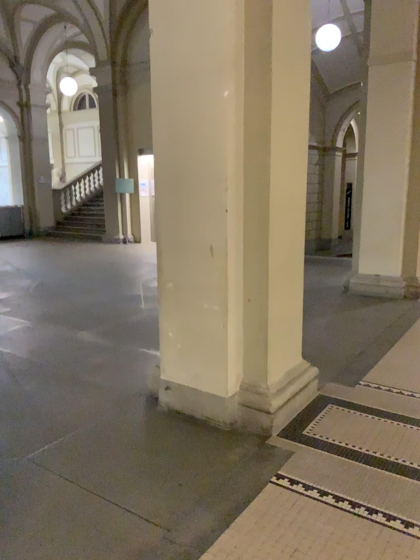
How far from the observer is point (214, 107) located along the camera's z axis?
8.77ft

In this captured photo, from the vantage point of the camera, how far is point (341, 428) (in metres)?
2.95

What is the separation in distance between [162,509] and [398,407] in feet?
6.00

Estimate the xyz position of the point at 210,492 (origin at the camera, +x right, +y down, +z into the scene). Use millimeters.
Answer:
(-4, 1075, 2354)

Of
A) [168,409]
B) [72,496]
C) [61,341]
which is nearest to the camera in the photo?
[72,496]

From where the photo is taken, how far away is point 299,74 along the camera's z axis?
290 cm

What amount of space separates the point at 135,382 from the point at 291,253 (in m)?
1.63

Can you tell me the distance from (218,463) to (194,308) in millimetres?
939

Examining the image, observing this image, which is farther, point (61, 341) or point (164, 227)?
point (61, 341)

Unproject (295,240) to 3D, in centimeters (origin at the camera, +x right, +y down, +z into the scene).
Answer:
(56, -25, 308)

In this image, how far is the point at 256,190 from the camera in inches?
112

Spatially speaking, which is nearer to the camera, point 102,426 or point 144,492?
point 144,492

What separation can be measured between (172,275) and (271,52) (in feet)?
4.83

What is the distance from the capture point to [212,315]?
2914mm

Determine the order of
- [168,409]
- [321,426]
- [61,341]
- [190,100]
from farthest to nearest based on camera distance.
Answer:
[61,341] → [168,409] → [321,426] → [190,100]

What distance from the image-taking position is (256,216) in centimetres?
289

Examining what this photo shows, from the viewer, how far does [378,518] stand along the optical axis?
2162 mm

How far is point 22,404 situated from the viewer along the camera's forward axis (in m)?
3.35

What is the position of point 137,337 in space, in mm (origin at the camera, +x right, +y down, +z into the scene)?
(-755, 605, 4840)

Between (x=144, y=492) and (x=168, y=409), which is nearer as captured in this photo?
(x=144, y=492)

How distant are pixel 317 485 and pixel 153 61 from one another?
257 centimetres

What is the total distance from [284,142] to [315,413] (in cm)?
179

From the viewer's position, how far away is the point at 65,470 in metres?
2.56
